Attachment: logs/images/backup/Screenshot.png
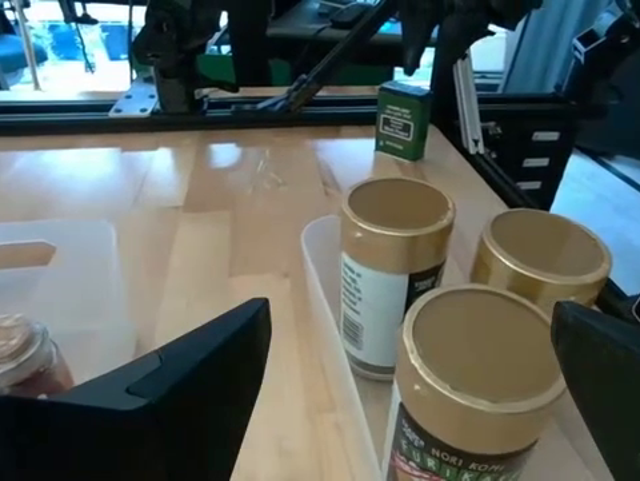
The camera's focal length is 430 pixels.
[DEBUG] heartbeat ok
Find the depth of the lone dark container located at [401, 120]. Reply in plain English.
The depth is 50.8 centimetres.
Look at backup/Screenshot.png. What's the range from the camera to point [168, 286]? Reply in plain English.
It's 34.3 centimetres away.
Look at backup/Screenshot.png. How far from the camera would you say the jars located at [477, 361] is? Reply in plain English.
It's roughly 14.0 centimetres from the lens.
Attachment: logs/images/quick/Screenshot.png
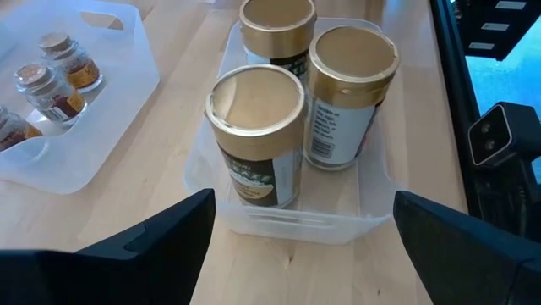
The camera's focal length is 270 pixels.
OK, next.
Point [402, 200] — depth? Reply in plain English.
Estimated at 10.0 centimetres.
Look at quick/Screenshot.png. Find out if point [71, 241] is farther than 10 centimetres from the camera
Yes.
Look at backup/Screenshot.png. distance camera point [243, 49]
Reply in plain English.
Approximately 88.0 centimetres.
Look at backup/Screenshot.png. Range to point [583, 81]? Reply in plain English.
Depth: 61.8 centimetres.
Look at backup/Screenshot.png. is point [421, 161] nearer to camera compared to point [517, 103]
Yes.
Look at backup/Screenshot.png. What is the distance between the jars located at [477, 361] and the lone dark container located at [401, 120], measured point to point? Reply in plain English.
It's about 41.3 centimetres.
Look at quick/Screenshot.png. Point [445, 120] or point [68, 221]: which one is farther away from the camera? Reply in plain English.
Point [445, 120], I'd say.
